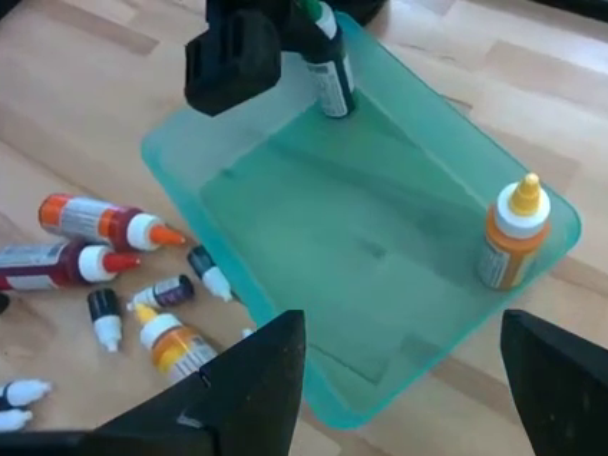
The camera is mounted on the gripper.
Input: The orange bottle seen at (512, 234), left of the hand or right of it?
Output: Right.
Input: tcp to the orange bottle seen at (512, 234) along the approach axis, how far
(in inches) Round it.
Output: 6 inches.
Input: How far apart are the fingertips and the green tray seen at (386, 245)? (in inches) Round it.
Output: 9 inches.
